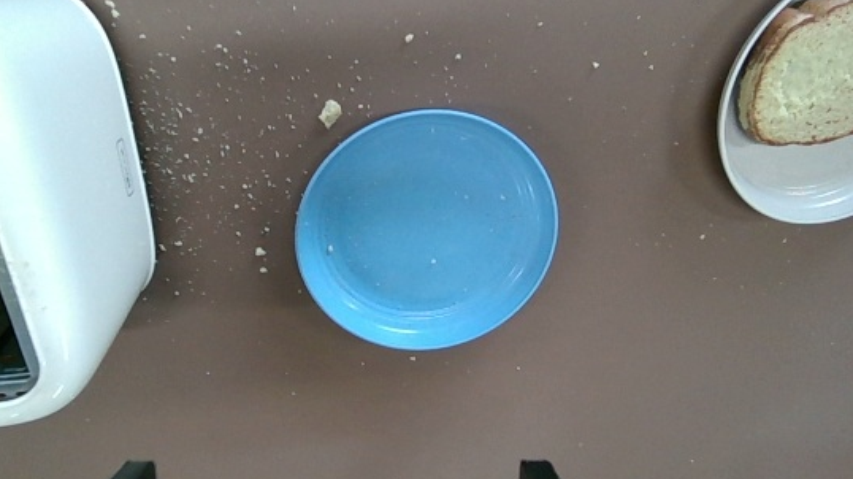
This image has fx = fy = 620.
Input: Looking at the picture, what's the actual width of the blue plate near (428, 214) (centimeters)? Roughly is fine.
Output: My estimate is 20 cm.
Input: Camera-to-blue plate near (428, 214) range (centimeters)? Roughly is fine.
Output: Approximately 47 cm.
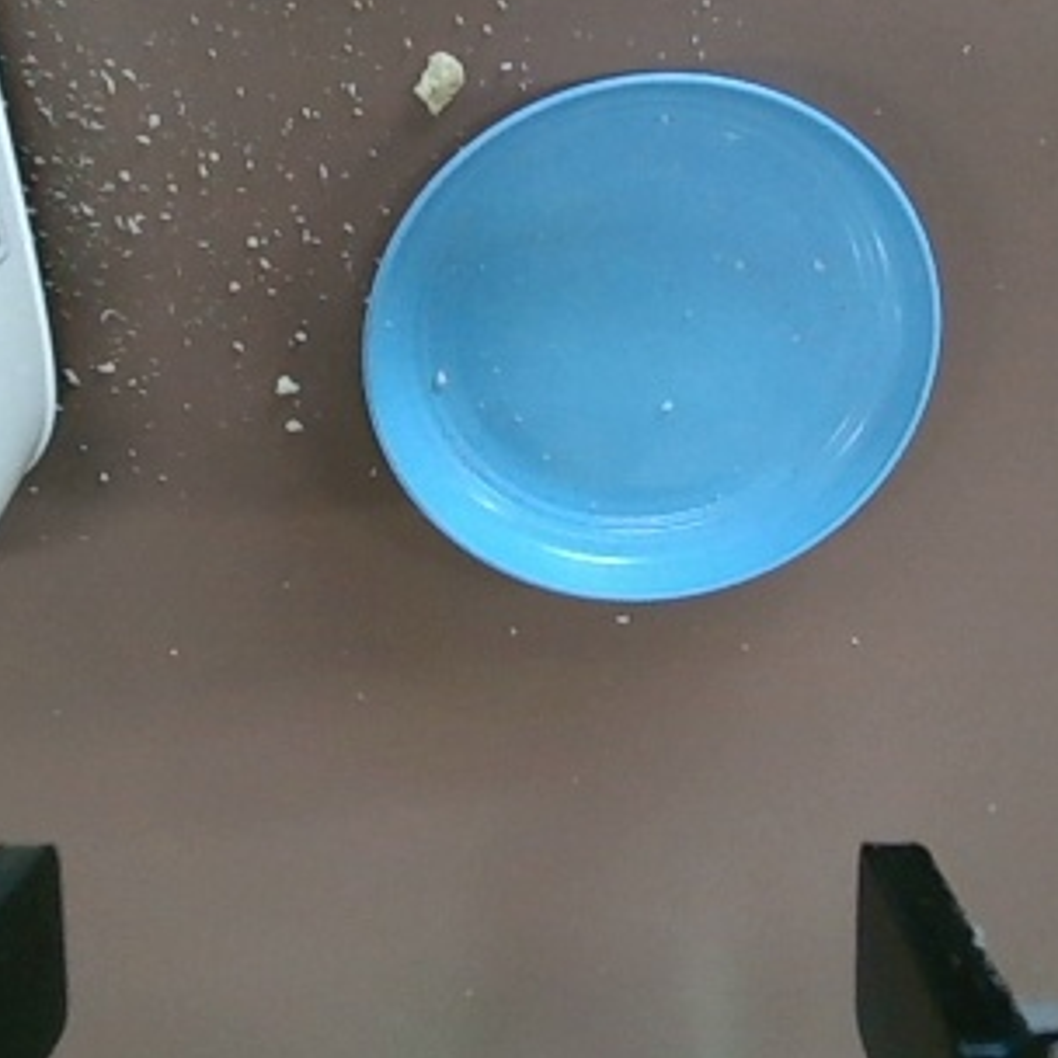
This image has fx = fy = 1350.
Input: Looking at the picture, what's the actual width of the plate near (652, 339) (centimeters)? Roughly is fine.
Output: My estimate is 19 cm.
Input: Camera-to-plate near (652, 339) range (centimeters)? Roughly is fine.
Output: Approximately 48 cm.
